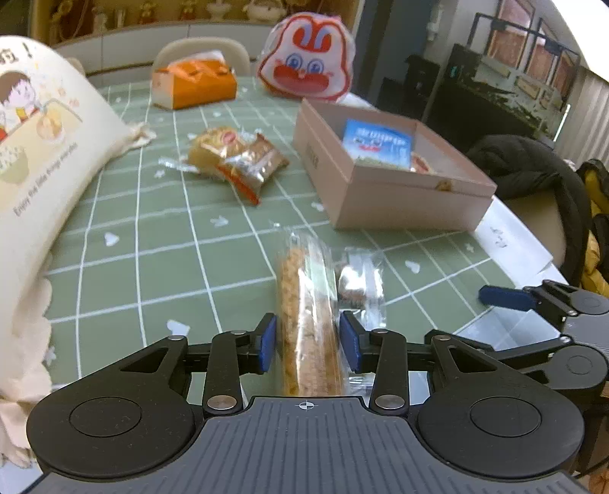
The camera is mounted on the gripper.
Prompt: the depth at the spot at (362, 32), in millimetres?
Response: 2428

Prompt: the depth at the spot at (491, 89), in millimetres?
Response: 1638

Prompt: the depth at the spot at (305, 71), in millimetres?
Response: 536

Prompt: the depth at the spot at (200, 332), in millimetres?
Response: 168

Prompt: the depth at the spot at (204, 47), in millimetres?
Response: 843

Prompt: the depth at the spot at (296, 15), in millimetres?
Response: 464

